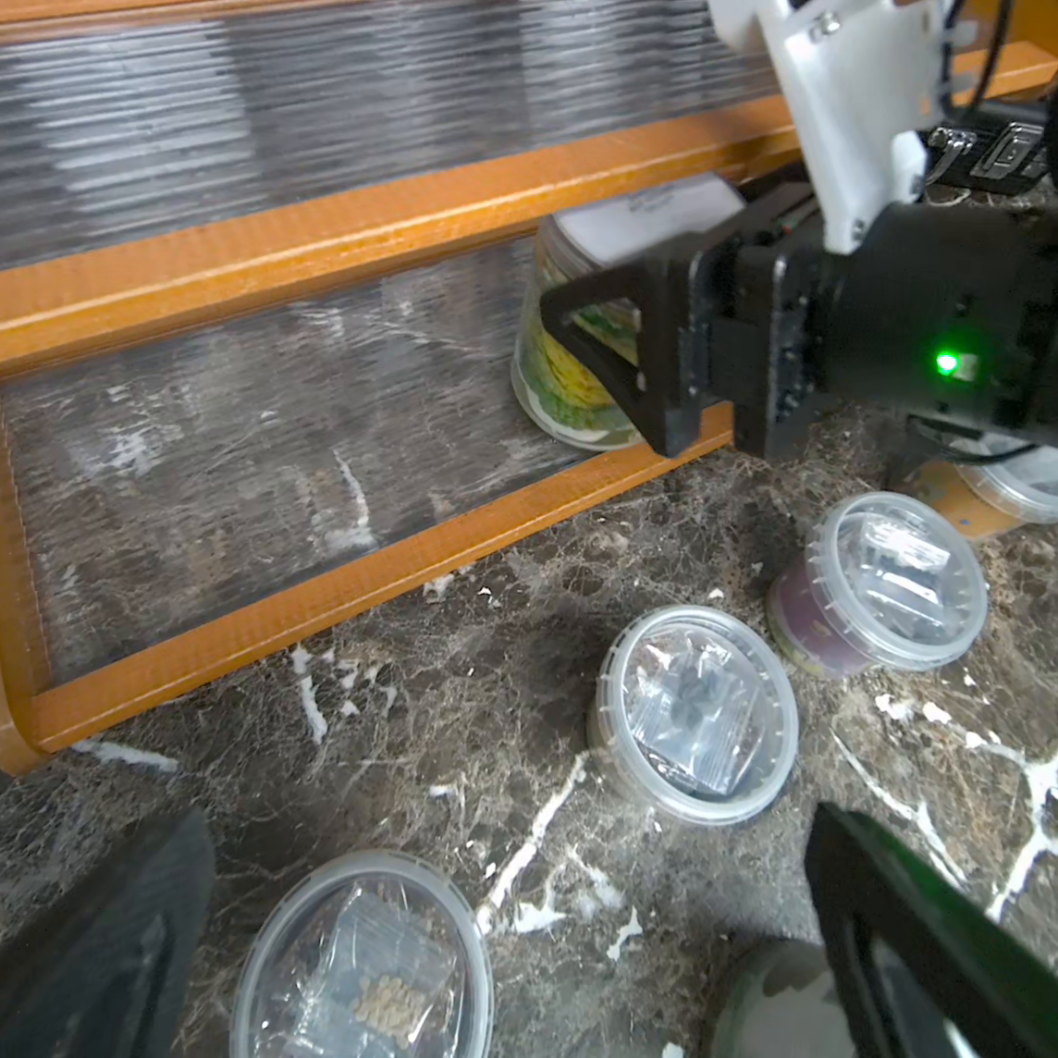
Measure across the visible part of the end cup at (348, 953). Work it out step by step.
Actual span ~ 6.4 cm
Edges: (250, 953), (485, 953)
Apparent span = 485 - 250 = 235 px
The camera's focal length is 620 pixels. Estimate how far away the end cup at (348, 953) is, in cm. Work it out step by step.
Distance = focal length * actual span / apparent span = 620 * 6.4 / 235 = 16.9 cm
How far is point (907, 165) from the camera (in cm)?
17.9
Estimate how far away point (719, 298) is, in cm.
19.4
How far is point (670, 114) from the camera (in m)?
0.226
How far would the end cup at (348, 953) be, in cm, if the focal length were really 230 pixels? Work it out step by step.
Distance = focal length * actual span / apparent span = 230 * 6.4 / 235 = 6.3 cm
